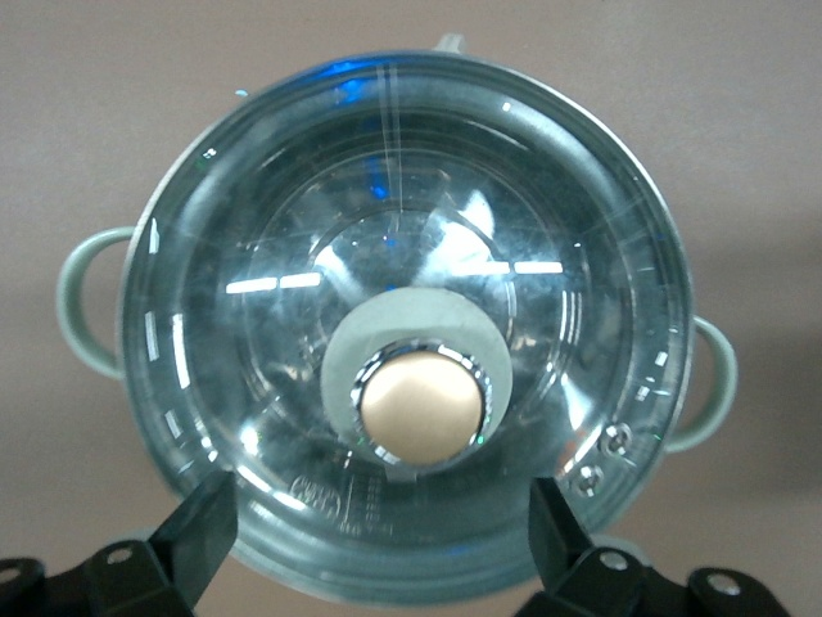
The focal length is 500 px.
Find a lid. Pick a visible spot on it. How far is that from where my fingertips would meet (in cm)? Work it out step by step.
Where the fingertips would meet: pixel (383, 502), depth ≈ 16.4 cm
Lid: pixel (233, 282), depth ≈ 22.6 cm
Forward = object depth - fingertip depth = 22.6 - 16.4 = 6.2 cm
Right of the fingertips ≈ -7.2 cm
Down from the fingertips ≈ -7.7 cm
Distance = √(forward² + right² + down²) = √(6.2² + (-7.2)² + (-7.7)²) = 12.2 cm
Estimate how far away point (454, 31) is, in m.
0.309
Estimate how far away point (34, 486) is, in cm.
35.7
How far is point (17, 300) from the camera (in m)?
0.333
